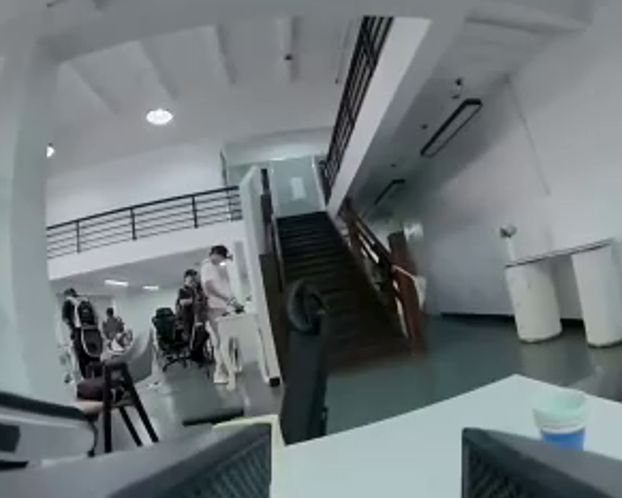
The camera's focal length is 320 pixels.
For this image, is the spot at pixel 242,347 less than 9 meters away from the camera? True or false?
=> True.
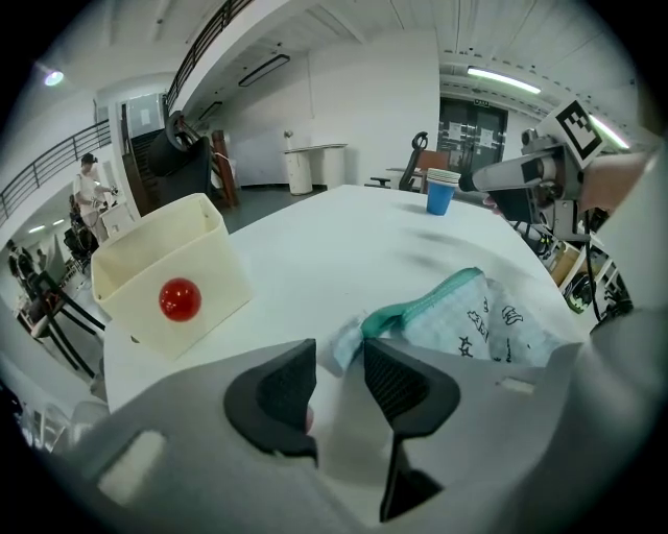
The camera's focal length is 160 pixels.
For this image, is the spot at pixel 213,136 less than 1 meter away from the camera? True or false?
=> False.
